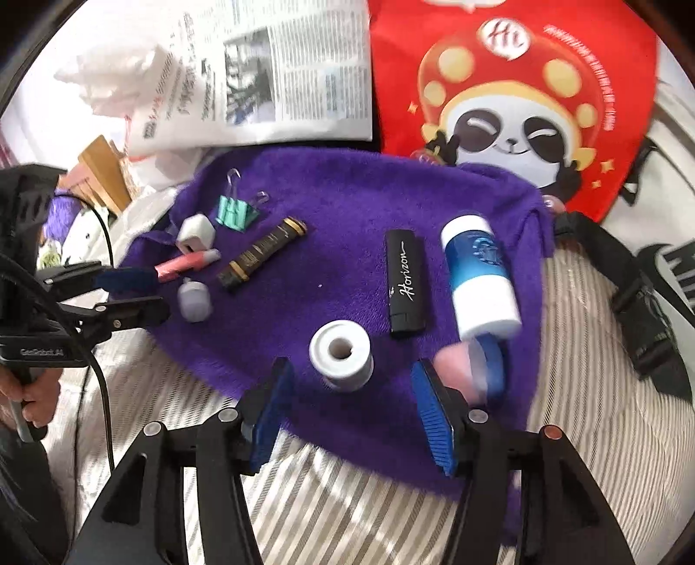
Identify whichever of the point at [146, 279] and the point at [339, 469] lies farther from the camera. The point at [146, 279].
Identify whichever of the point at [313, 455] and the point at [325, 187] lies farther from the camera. The point at [325, 187].
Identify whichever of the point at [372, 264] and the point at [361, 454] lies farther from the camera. The point at [372, 264].
